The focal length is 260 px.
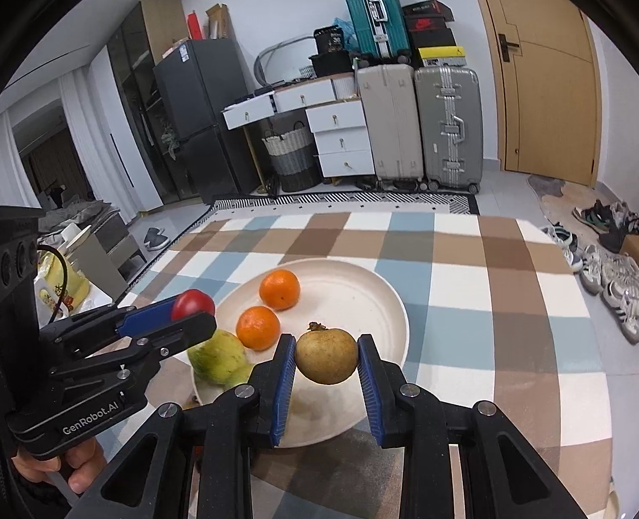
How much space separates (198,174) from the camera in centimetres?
198.3

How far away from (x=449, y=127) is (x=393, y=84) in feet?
1.19

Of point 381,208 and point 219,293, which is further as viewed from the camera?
point 381,208

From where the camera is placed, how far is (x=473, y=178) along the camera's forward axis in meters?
1.21

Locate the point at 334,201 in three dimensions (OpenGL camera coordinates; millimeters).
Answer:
(91, 343, -1517)

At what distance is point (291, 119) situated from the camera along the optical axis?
6.214 ft

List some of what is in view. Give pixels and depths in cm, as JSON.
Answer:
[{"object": "brown fruit", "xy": [327, 357], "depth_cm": 10.0}]

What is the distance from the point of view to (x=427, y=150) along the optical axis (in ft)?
4.11

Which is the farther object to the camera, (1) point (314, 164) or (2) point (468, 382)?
(1) point (314, 164)

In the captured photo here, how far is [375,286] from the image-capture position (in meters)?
0.24

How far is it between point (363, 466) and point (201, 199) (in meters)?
2.58

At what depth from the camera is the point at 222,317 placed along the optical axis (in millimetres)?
256

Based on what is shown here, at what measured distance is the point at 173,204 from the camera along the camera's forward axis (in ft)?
8.38

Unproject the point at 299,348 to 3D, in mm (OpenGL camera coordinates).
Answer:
(-9, -38, -106)

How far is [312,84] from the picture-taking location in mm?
1244

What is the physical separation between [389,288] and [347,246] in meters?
0.12

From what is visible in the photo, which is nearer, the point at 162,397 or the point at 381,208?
the point at 162,397

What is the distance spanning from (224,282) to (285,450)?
0.798 feet
